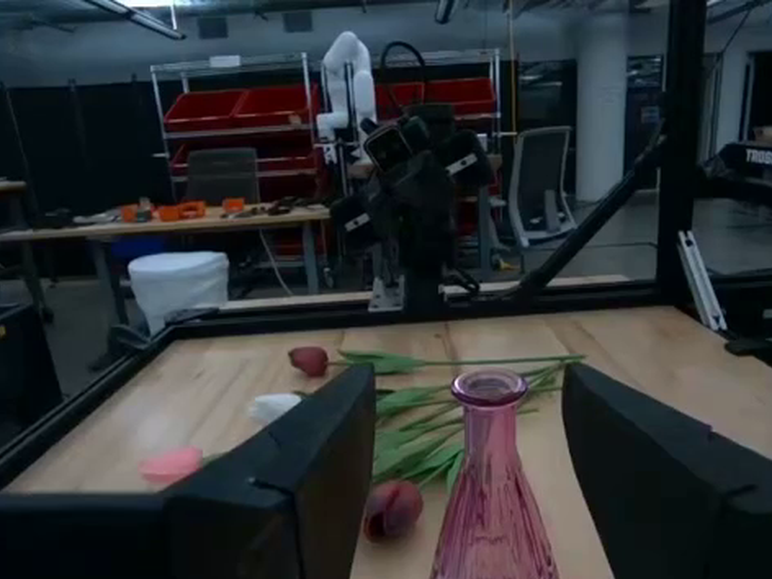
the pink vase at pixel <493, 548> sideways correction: right: 2 centimeters
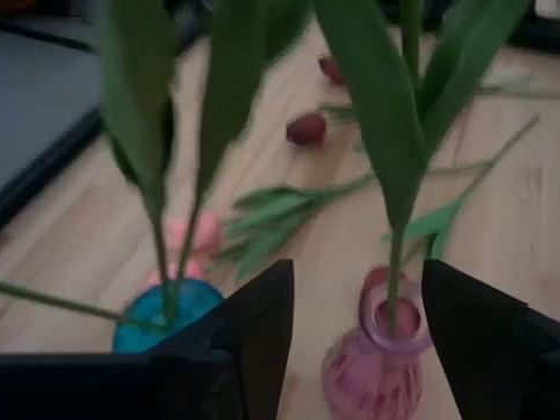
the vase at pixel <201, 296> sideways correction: left: 9 centimeters
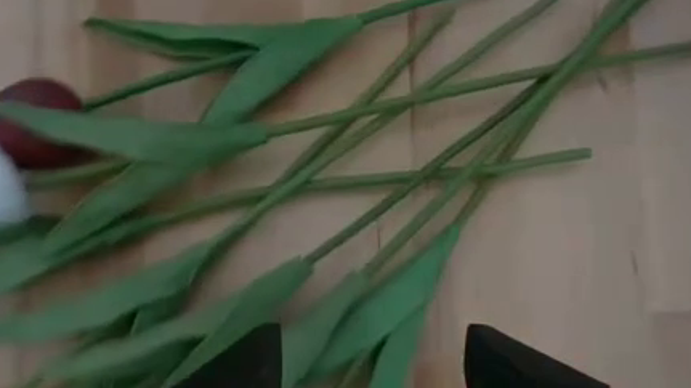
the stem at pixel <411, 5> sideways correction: right: 2 centimeters
